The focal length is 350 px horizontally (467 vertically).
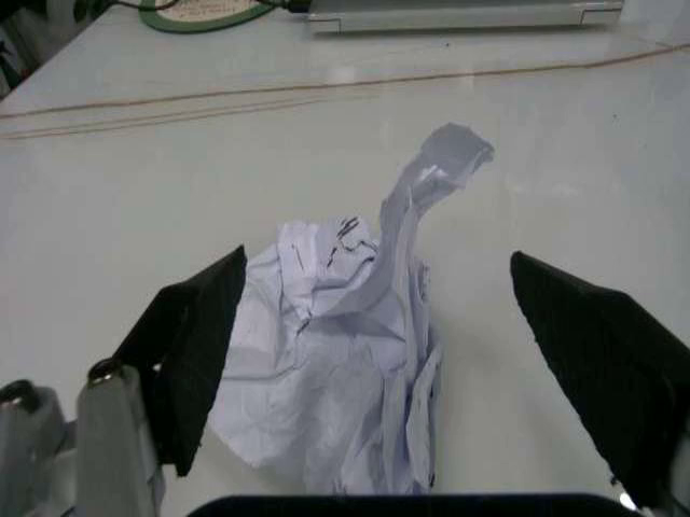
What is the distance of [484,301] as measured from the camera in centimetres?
18.5

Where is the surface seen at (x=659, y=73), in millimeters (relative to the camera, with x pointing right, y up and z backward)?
(264, 114, -290)

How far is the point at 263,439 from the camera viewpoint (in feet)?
0.460

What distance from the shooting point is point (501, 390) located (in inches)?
6.28

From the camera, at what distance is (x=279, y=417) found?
14.3cm

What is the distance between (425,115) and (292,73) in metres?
0.134

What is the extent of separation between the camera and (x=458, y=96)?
293mm

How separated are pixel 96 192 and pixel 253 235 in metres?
0.134

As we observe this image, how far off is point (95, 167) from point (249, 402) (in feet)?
0.741

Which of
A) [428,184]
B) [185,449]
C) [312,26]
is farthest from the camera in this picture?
[312,26]

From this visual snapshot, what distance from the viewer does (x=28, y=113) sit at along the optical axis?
1.089ft

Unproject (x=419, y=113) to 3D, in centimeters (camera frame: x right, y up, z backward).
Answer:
(6.3, 8.7, -28.3)

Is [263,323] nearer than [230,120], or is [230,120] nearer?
[263,323]

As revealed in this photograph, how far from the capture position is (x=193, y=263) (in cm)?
21.4

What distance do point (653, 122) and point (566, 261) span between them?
142 millimetres

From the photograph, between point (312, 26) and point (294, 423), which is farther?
point (312, 26)

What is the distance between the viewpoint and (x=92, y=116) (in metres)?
0.319

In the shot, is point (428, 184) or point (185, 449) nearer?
point (185, 449)

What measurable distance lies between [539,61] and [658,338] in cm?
29.7

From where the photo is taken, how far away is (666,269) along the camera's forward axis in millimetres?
187

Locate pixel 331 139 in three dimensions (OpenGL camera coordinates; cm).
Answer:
(-0.8, 6.9, -27.3)

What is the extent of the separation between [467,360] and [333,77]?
0.235 m

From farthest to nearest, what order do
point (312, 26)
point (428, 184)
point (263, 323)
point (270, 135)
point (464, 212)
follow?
1. point (312, 26)
2. point (270, 135)
3. point (464, 212)
4. point (263, 323)
5. point (428, 184)
